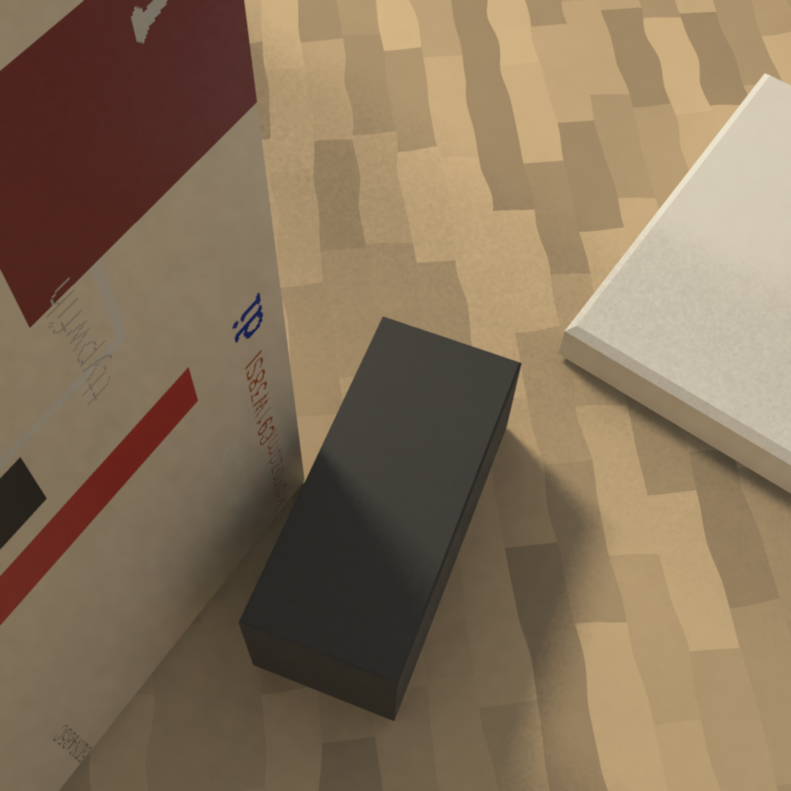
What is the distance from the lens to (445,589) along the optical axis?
10.14 inches

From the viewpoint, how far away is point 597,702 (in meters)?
0.24

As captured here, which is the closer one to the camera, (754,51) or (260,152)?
(260,152)

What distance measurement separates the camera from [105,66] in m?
0.12

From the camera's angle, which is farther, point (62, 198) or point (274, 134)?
point (274, 134)

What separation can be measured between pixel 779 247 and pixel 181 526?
0.17 meters

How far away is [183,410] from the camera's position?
0.621 feet

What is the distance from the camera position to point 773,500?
0.27 metres

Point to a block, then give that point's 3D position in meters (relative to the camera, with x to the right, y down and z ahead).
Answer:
(381,518), at (-0.003, 0.026, 0.231)

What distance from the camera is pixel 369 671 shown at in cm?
21.5

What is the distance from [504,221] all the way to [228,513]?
0.13 meters

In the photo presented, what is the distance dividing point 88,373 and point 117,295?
0.01 metres

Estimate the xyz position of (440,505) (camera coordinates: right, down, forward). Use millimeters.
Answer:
(10, 23, 233)

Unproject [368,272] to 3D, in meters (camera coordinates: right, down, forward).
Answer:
(-0.008, -0.034, 0.301)

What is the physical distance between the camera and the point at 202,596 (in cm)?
24.8

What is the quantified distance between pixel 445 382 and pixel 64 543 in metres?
0.10

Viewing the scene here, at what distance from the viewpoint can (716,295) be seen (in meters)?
0.28

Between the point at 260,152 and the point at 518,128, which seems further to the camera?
the point at 518,128
